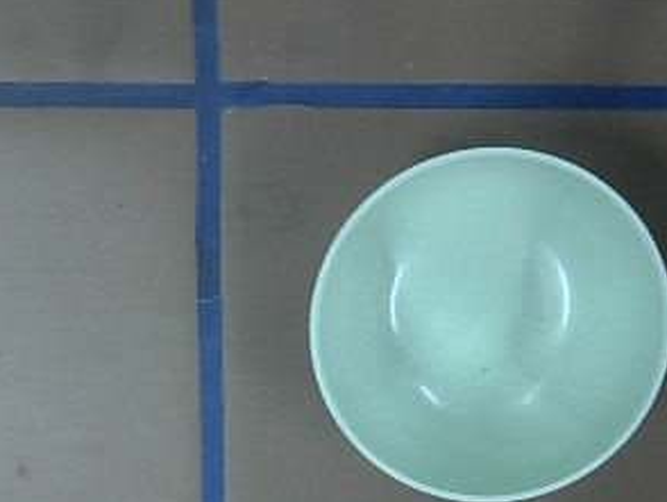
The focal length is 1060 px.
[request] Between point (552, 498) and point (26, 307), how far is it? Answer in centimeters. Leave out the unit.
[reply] 24.0
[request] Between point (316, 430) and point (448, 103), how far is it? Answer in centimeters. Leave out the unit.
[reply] 14.9
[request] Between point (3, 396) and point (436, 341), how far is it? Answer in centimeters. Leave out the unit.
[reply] 18.7
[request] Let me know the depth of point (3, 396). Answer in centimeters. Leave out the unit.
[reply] 45.7
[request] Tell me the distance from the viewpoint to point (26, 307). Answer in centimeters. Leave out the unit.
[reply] 45.1
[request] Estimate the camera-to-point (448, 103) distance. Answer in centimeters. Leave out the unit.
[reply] 43.2
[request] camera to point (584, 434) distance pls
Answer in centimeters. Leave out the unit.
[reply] 40.5
